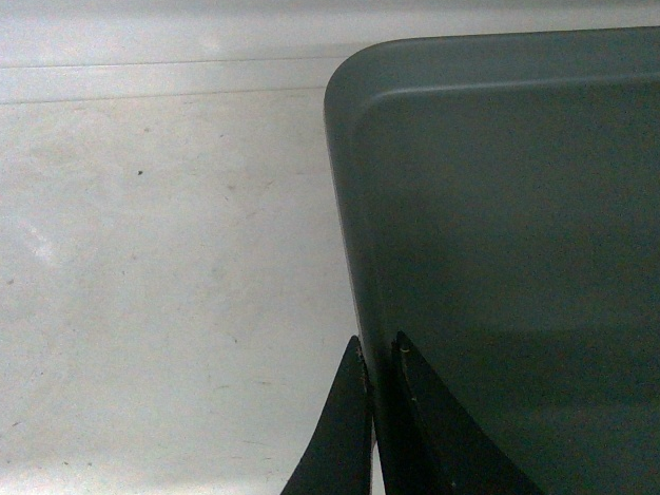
### At which pixel can you see the tray, and how far away, in millimeters?
x=508, y=256, 118 mm

### For point x=439, y=439 and point x=188, y=217, whose distance to the camera is larger?
Point x=188, y=217

### what depth is point x=135, y=206 at
Answer in millimeters.
229 mm

